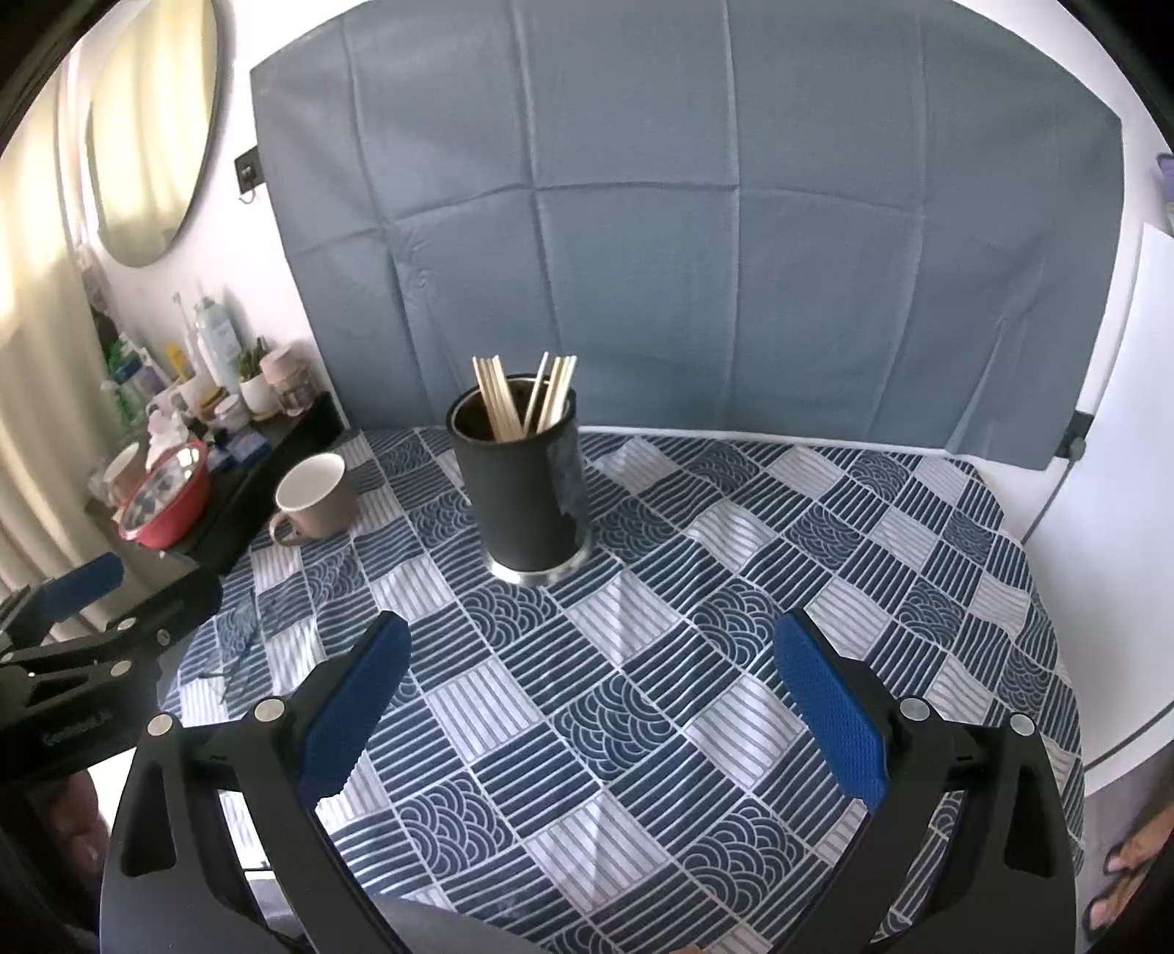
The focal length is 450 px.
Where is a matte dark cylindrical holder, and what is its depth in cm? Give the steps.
Pixel: (527, 488)
Opposite edges: (466, 491), (583, 477)
Span in the image = sqrt((583 - 466)**2 + (491 - 477)**2) = 118 px
Physical span ~ 10.0 cm
Depth = focal length * physical span / span in the image = 450 * 10.0 / 118 = 38.1 cm
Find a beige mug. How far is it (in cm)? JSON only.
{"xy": [312, 514], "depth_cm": 44.3}
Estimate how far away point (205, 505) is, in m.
0.439
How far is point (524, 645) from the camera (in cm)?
37.6
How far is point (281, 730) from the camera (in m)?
0.059
